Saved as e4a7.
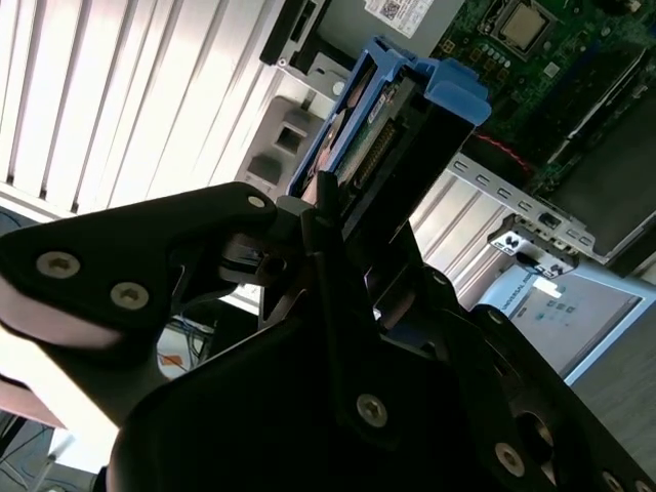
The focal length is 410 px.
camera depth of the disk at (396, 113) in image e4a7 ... 125 mm.
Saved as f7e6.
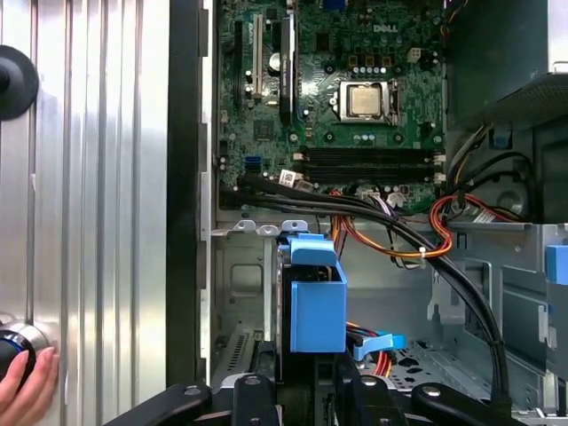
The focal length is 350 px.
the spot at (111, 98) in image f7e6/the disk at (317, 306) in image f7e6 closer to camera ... The disk at (317, 306) in image f7e6.
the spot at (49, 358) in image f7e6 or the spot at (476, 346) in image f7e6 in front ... The spot at (476, 346) in image f7e6.
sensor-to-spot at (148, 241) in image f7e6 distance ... 390 mm.
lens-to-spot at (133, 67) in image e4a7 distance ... 433 mm.
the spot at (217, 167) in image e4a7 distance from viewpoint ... 491 mm.
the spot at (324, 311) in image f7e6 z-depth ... 123 mm.
